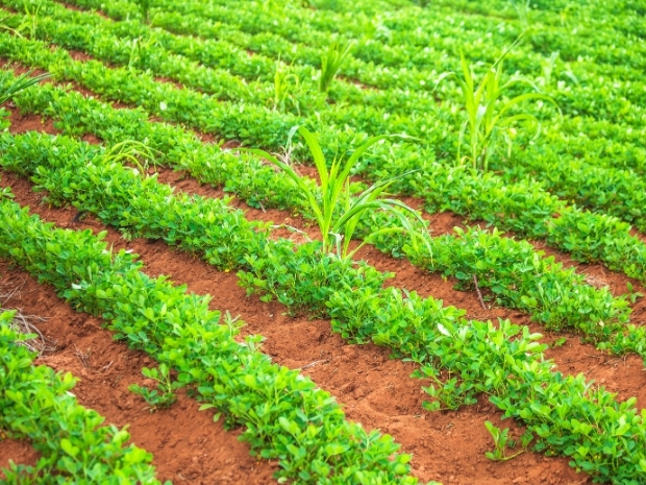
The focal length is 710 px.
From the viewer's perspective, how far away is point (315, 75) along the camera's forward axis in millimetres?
7040

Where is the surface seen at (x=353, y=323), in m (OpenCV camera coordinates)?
(0.17, 0.44, 3.84)

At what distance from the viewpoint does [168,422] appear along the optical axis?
127 inches

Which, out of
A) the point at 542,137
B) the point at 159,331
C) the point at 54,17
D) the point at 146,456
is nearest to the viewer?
the point at 146,456

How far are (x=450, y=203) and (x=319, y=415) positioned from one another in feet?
7.83

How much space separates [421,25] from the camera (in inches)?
360

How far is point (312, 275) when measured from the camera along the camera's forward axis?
404cm

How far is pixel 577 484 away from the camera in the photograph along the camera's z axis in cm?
312

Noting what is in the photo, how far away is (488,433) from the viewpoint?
133 inches

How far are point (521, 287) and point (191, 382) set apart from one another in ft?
6.66

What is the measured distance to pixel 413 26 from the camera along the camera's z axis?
9.11 meters

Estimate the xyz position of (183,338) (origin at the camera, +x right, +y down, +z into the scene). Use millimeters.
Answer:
(-659, 454, 3377)

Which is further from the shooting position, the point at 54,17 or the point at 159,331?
the point at 54,17

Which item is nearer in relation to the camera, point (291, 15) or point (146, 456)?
point (146, 456)

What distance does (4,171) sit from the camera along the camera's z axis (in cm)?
499

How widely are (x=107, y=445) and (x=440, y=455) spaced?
148 centimetres

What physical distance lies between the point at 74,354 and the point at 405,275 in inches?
78.2

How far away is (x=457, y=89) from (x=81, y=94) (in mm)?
3636

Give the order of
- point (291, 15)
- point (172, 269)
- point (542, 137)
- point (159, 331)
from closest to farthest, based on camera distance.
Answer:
point (159, 331) < point (172, 269) < point (542, 137) < point (291, 15)

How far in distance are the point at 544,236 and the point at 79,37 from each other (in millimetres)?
4939

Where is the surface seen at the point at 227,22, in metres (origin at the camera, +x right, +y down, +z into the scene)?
(-1.14, -2.62, 8.49)

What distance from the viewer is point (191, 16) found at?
27.0 feet

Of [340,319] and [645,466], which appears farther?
[340,319]
